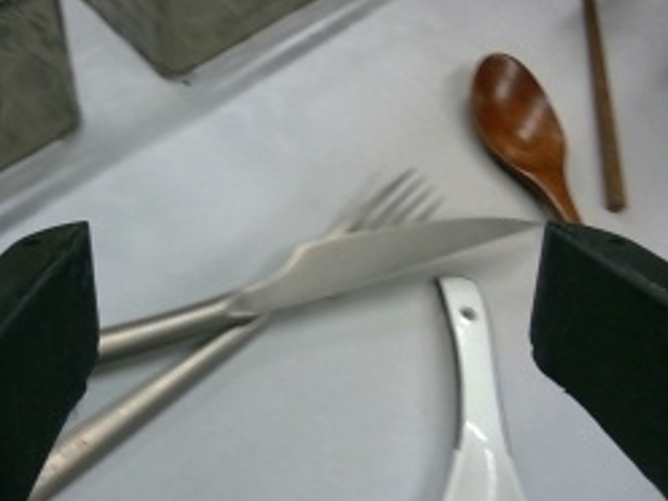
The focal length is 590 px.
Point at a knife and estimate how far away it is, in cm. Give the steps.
Pixel: (343, 262)
Endpoints: (304, 247), (320, 298)
Span in pixels = √((320 − 304)² + (298 − 247)²) = 53 px
Real span ≈ 2.0 cm
Depth = focal length × real span ÷ span in pixels = 590 × 2.0 ÷ 53 = 22.3 cm
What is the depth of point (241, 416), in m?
0.200
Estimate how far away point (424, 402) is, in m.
0.211
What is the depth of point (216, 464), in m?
0.192
